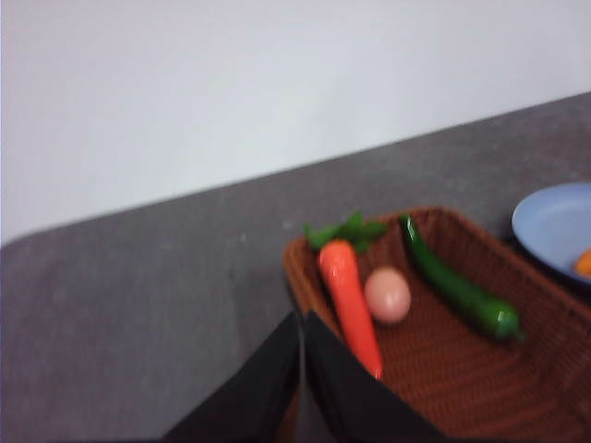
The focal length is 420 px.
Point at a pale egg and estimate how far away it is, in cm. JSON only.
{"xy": [387, 293], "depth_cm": 38.0}
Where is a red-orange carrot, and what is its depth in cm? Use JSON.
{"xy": [351, 305], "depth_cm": 37.4}
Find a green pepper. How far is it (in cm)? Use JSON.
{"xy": [457, 293], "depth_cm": 38.3}
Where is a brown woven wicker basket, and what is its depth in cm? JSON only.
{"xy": [517, 389], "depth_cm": 32.1}
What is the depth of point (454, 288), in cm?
38.8
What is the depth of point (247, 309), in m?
0.47
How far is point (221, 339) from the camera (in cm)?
43.1
